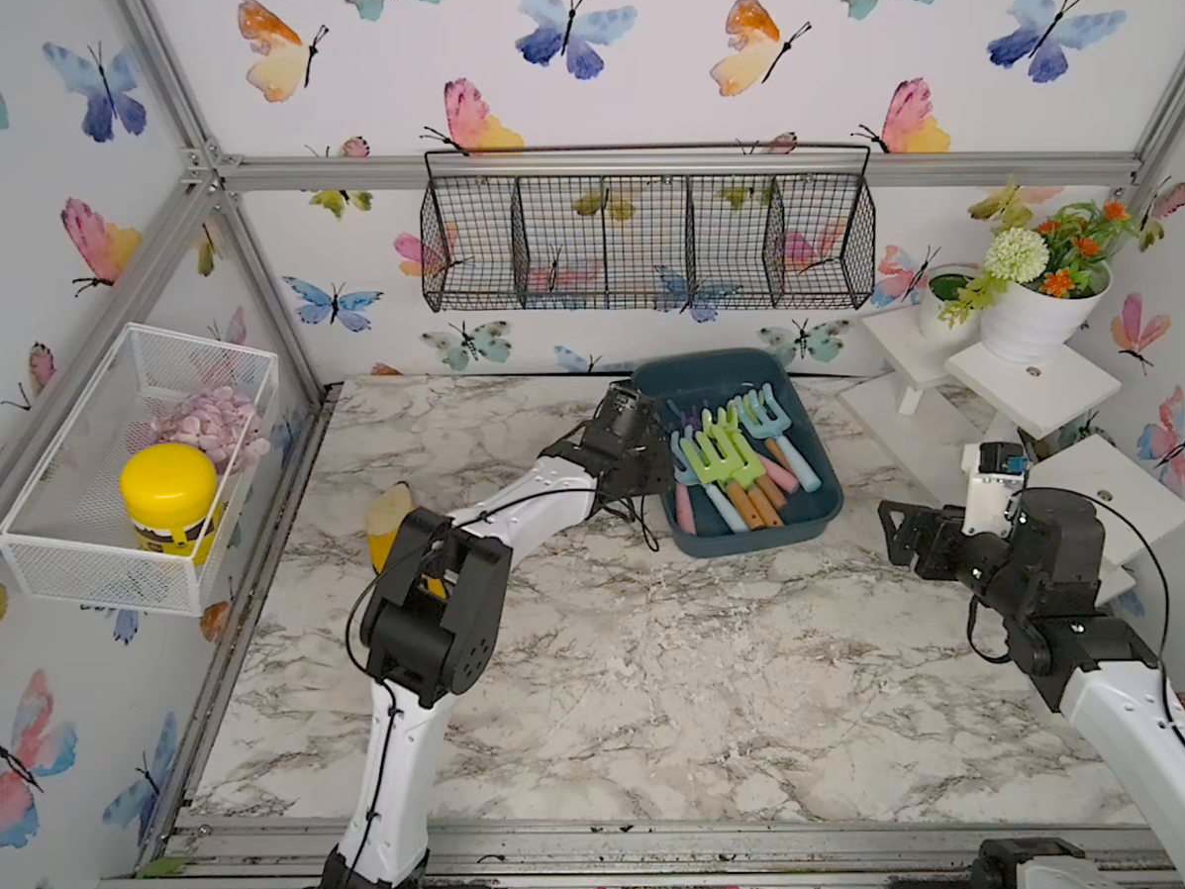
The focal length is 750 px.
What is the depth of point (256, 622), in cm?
98.1
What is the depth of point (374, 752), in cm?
61.1
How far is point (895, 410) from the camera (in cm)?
118.4
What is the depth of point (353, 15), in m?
0.837
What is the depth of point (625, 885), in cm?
78.7
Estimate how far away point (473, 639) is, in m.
0.580
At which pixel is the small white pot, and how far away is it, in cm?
(938, 284), 104.2 cm
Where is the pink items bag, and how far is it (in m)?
(224, 424), 0.705 m
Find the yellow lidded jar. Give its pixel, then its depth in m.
(169, 487), 0.645 m
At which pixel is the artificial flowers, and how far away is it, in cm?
(1068, 254), 84.3 cm
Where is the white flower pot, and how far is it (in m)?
(1030, 324), 0.894 m
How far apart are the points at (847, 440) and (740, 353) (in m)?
0.218
